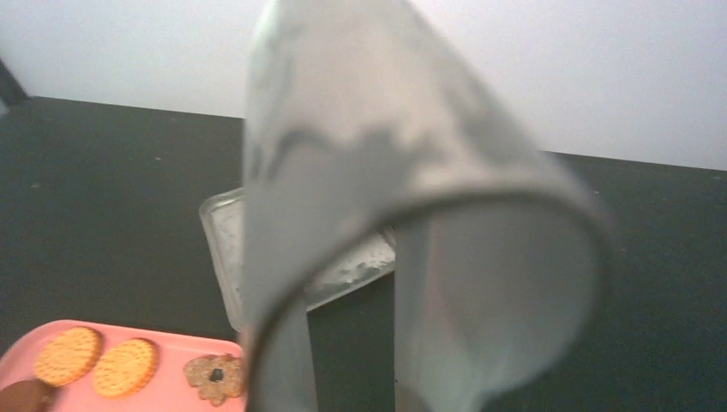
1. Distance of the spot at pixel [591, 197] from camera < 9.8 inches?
No
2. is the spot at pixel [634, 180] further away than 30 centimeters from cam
Yes
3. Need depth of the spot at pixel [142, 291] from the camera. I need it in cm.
Roughly 37.1 centimeters
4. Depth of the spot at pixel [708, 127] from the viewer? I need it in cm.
Roughly 47.5 centimeters
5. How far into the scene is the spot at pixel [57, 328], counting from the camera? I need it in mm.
Roughly 336 millimeters
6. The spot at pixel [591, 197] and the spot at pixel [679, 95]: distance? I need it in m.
Roughly 0.173 meters
